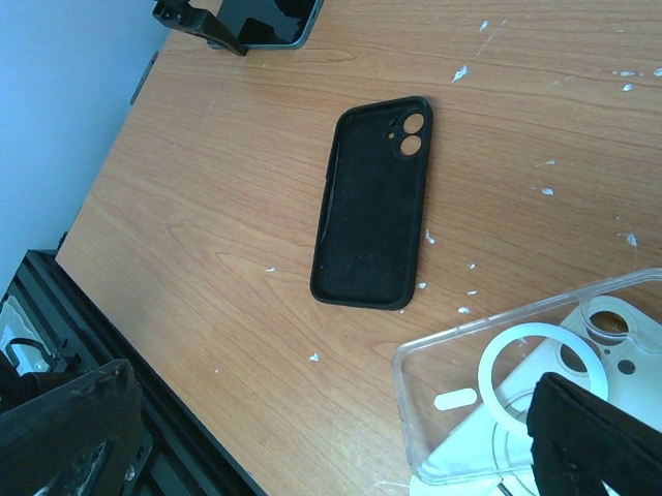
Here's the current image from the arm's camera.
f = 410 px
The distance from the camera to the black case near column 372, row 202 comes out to 11.4 inches.
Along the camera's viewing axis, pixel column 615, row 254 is 8.1 inches out.
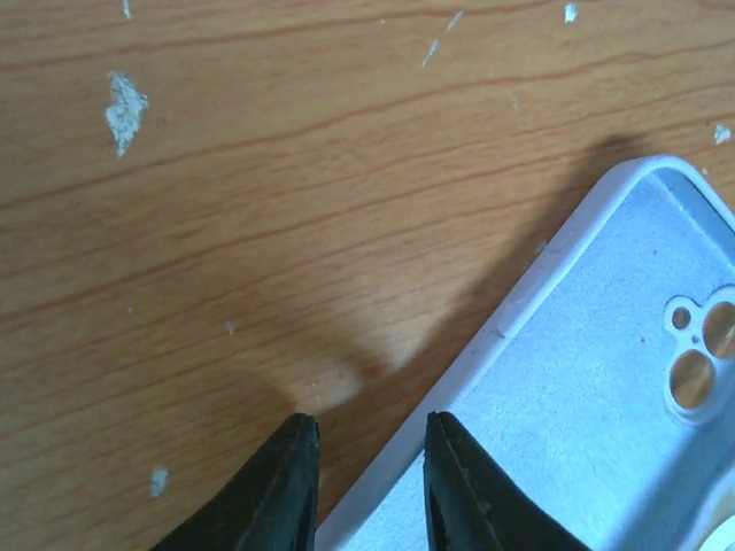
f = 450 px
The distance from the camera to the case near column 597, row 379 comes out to 4.6 inches.
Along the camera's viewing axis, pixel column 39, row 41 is 3.0 inches out.
